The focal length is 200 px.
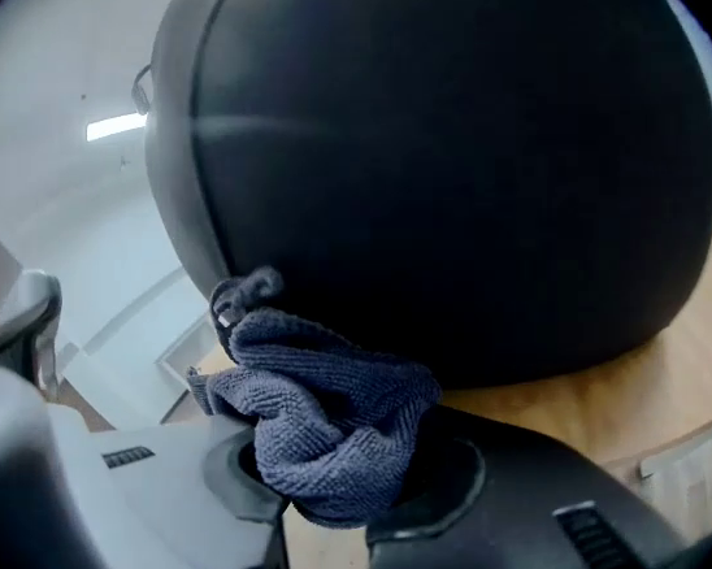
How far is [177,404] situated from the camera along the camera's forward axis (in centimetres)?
181.3

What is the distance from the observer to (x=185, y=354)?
2145 mm

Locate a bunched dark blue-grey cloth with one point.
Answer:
(325, 412)

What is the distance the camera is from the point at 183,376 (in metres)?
2.03

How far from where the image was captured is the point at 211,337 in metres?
2.58

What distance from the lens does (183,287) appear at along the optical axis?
7.978 ft

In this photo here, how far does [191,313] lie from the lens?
2.44m
